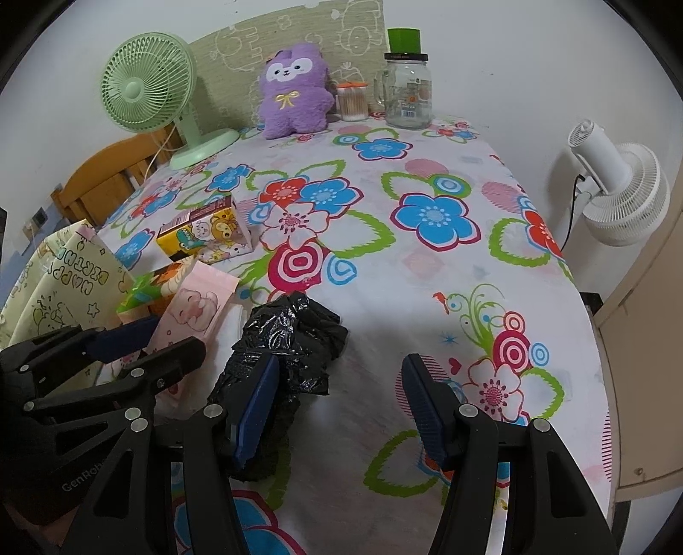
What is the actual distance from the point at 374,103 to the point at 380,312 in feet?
1.440

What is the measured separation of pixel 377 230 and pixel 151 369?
19.1 cm

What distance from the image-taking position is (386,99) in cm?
35.4

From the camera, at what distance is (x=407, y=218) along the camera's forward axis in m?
0.221

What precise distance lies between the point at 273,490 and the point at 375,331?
110 millimetres

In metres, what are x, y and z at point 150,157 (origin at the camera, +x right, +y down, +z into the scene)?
(-0.570, -0.408, 0.565)

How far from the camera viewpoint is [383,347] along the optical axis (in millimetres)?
151

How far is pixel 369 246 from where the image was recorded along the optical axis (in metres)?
0.204

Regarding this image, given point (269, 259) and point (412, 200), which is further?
point (412, 200)

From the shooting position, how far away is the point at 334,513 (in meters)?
0.096

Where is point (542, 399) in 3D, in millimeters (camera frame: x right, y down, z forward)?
(121, 64, 112)

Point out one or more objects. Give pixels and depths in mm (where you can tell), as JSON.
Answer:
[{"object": "crumpled black plastic bag", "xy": [294, 337], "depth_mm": 128}, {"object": "wooden chair", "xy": [110, 179]}, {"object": "white fan", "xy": [619, 188]}]

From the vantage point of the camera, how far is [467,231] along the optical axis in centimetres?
20.4

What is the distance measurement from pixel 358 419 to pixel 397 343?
1.99 inches

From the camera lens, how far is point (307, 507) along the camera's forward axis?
99 millimetres

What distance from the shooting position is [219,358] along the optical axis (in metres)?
0.139

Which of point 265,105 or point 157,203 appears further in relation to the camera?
point 265,105

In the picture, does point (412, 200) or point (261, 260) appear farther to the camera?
point (412, 200)
